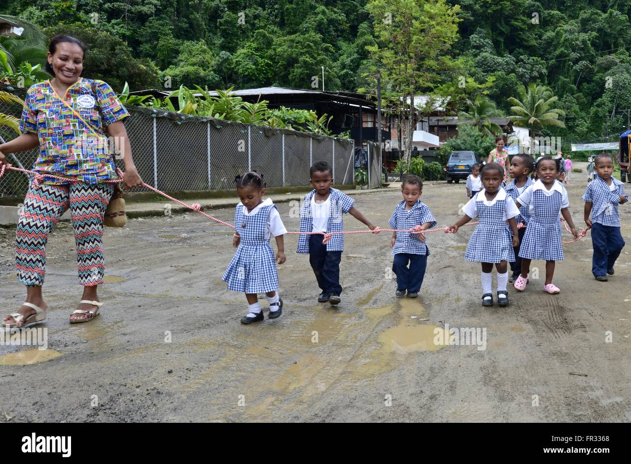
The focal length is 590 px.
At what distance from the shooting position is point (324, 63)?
47830mm

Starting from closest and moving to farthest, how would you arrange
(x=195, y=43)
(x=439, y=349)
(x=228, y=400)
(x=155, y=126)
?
(x=228, y=400)
(x=439, y=349)
(x=155, y=126)
(x=195, y=43)

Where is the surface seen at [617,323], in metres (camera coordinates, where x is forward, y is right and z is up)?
(4.68, 2.38, -0.72)

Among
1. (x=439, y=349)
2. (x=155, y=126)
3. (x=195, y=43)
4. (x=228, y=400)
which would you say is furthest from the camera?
(x=195, y=43)

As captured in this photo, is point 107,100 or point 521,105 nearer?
point 107,100

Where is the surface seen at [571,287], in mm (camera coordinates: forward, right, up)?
(6167, 2668, -576)

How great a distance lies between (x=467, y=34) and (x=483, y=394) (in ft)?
230

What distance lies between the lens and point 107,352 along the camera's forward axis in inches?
152

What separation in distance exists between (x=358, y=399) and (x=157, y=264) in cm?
461

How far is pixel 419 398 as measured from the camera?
316 cm

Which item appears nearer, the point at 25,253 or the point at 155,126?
the point at 25,253

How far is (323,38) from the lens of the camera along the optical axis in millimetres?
57930

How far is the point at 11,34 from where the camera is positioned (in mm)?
13021

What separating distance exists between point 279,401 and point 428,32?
115 ft

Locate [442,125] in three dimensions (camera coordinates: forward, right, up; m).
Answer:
(61.23, 13.13, 11.03)

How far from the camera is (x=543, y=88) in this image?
60831 mm

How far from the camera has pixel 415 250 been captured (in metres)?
5.68

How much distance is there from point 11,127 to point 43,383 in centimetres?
743

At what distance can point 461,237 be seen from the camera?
10016mm

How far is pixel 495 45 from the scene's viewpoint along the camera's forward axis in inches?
2614

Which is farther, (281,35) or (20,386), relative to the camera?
(281,35)

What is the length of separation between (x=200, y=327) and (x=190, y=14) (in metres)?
54.3

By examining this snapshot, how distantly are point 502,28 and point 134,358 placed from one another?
6941 cm
